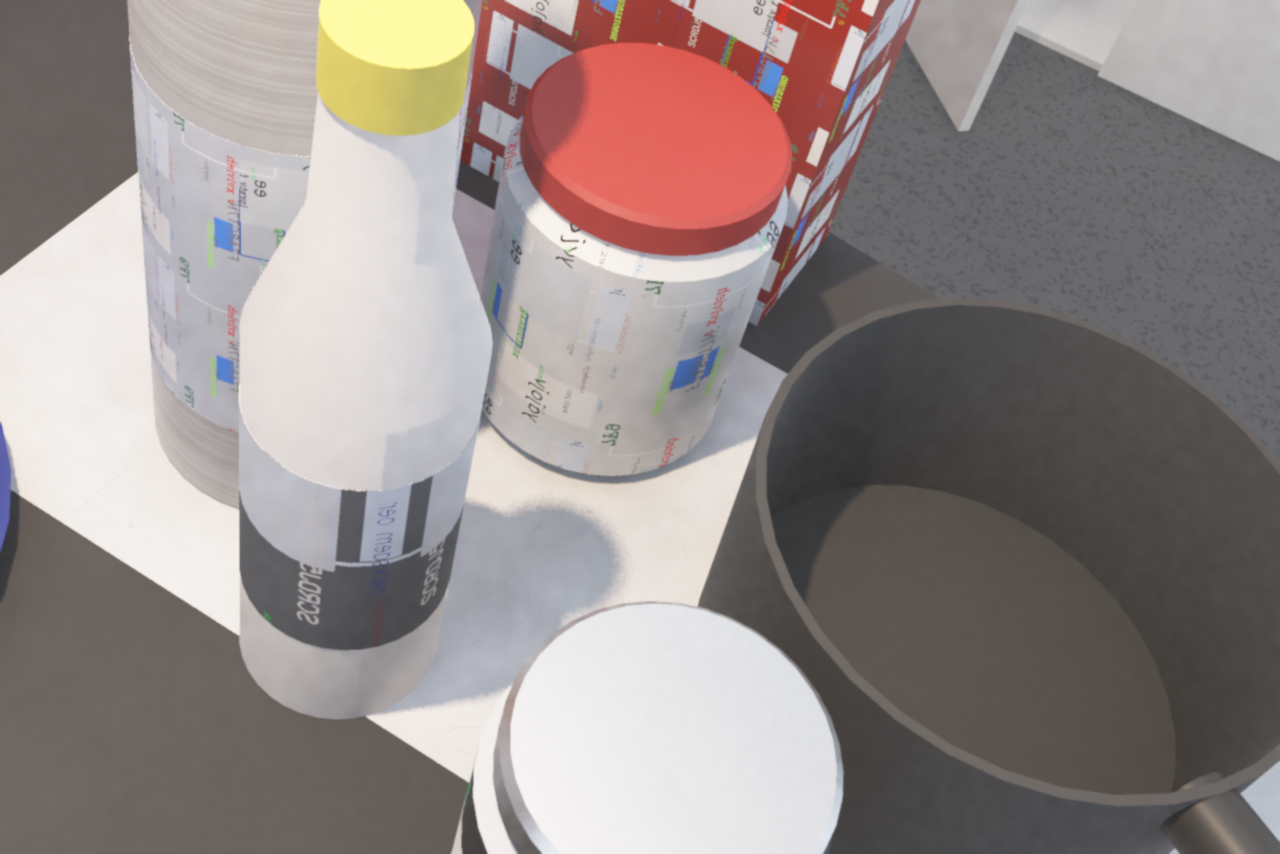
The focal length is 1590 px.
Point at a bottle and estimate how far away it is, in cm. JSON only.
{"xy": [362, 375], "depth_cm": 35.6}
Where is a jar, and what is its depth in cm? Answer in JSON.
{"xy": [628, 254], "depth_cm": 46.2}
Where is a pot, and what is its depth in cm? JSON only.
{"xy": [1017, 584], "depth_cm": 54.5}
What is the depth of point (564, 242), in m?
0.464
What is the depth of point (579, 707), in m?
0.323
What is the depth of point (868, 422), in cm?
52.8
